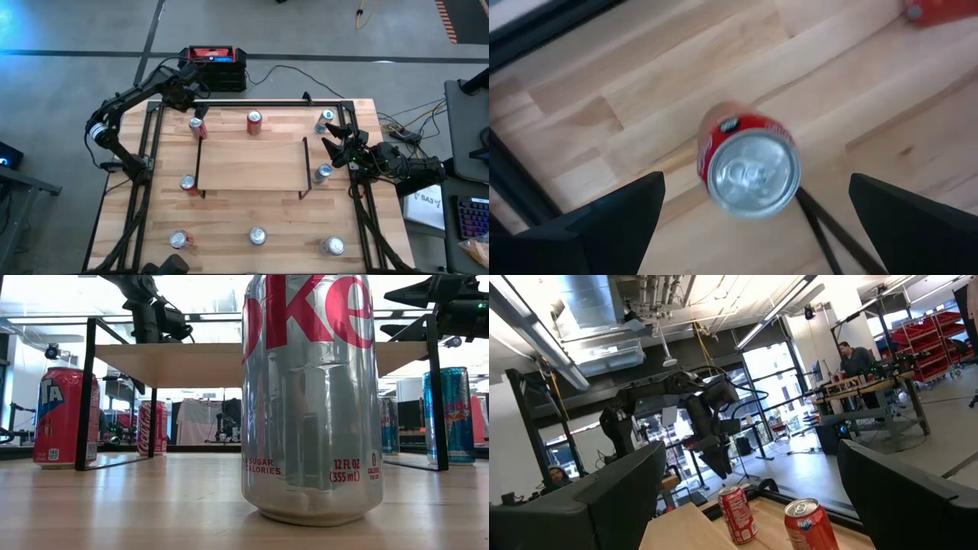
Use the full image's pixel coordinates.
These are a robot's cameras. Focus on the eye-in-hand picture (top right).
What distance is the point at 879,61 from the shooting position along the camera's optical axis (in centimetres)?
25.4

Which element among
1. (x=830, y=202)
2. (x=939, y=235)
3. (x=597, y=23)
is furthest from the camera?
(x=830, y=202)

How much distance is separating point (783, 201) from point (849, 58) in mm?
183

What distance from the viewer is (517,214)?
9.12 inches

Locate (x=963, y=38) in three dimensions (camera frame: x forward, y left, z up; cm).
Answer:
(25.8, -23.9, 10.6)

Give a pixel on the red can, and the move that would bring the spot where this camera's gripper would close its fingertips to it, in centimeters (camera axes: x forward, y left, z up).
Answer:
(748, 165), offset (2.1, 0.3, 0.6)

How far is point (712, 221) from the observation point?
0.913 ft

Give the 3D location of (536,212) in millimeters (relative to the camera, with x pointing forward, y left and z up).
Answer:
(237, 194, -71)

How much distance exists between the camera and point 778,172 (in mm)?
134

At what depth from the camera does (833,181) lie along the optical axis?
282mm

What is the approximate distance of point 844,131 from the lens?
0.269 m

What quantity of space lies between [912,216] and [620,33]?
0.806 ft

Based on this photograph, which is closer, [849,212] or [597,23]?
[597,23]

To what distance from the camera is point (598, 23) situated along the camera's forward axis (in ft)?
0.710

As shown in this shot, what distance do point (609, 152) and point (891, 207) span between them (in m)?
0.243

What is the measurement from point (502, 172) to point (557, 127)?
0.208 feet

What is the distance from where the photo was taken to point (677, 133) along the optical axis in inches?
9.81

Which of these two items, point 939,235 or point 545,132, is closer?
point 939,235
